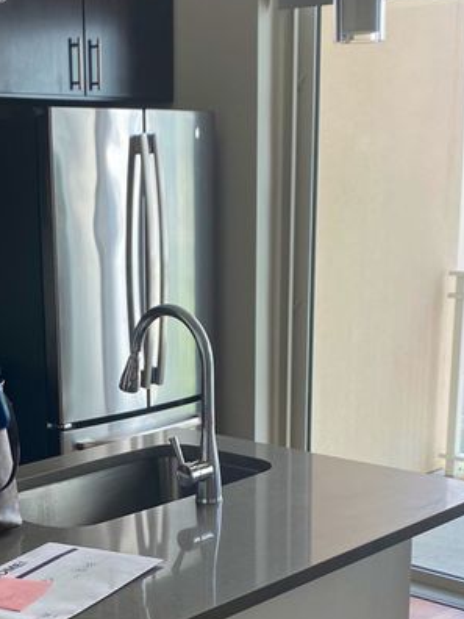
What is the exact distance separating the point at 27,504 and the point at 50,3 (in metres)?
2.08

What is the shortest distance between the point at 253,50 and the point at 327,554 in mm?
2620

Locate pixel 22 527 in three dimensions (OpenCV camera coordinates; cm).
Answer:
(-41, 43, 227)

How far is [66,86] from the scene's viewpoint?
4146mm

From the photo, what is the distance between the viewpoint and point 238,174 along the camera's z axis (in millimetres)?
4465

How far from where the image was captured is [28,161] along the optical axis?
12.6 feet

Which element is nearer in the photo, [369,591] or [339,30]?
[339,30]

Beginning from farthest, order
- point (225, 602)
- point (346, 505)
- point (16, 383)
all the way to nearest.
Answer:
point (16, 383)
point (346, 505)
point (225, 602)

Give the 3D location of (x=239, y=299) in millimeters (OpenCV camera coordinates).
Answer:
(28, -33, 4496)

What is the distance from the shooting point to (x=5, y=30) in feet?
12.9

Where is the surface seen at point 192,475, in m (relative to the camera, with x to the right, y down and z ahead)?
(-0.08, 0.35, 2.44)

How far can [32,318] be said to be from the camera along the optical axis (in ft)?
12.8

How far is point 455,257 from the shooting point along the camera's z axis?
4.97 m

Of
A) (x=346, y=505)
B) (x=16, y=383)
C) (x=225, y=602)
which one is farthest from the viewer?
(x=16, y=383)

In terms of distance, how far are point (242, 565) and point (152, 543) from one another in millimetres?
219

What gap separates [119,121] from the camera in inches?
157

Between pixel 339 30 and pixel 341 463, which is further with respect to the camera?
pixel 341 463

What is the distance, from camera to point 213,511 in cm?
240

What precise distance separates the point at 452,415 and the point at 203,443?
278 cm

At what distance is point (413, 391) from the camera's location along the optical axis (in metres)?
5.03

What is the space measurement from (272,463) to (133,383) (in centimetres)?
59

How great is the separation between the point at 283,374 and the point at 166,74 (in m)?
1.22
